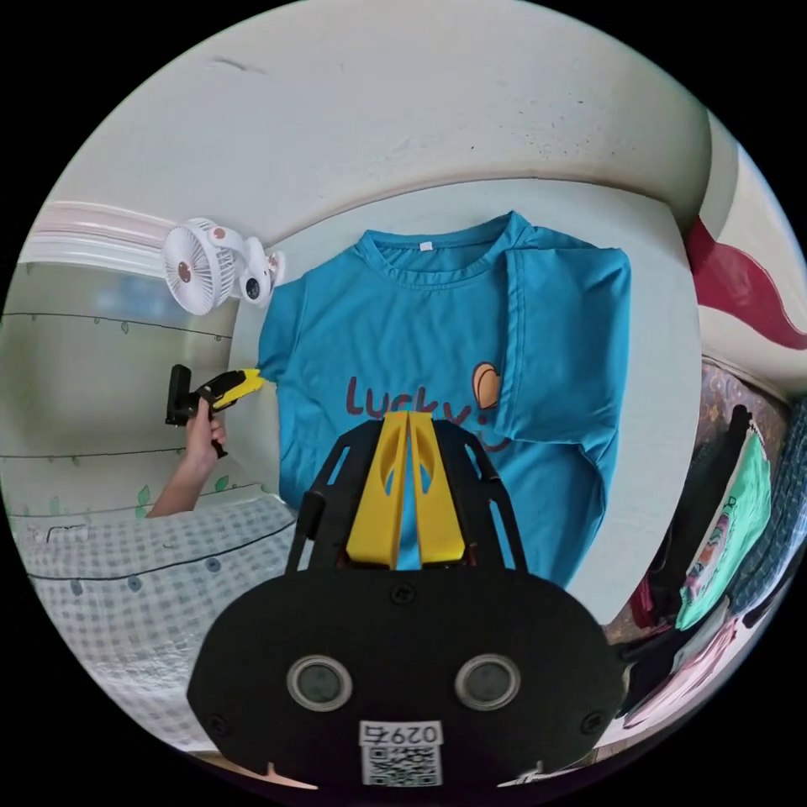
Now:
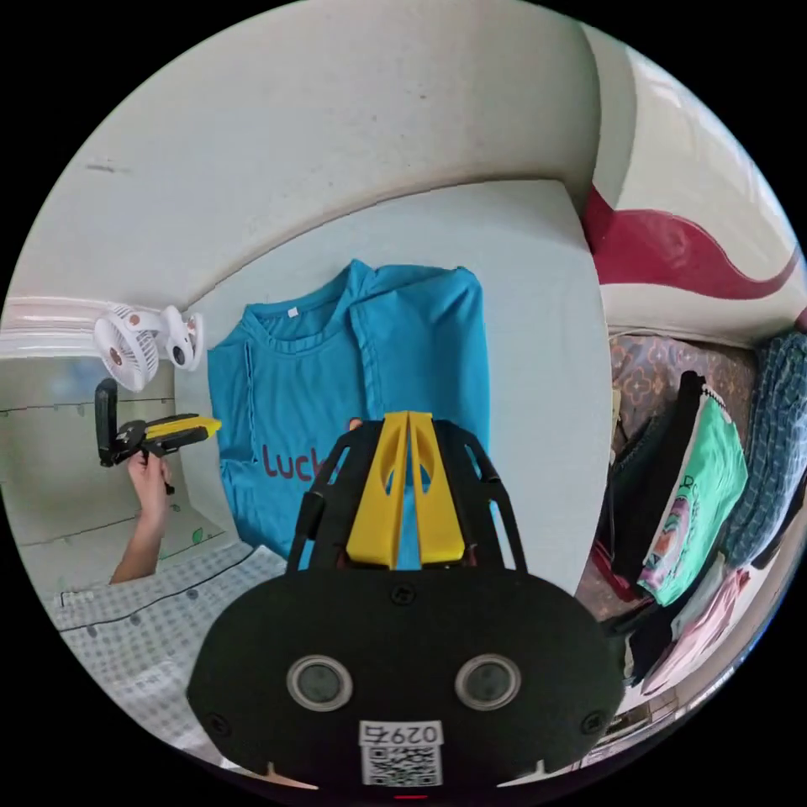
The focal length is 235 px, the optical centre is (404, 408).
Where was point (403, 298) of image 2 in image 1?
[562, 257]
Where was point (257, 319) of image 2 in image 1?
[377, 246]
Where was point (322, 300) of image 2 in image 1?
[465, 241]
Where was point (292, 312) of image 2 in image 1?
[425, 246]
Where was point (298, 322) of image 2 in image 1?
[431, 256]
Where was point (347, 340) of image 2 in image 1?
[492, 284]
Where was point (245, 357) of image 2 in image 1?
[350, 283]
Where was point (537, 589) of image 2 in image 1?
on the gripper
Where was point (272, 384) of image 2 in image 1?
[384, 313]
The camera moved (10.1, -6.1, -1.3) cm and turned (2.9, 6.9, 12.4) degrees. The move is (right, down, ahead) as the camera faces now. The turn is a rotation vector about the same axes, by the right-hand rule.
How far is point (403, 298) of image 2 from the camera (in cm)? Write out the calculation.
In image 1: (562, 257)
Lens distortion: too large to triangulate
Depth ≈ 21.3 cm
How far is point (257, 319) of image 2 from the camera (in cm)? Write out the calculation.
In image 1: (377, 246)
Lens distortion: too large to triangulate
Depth ≈ 30.2 cm
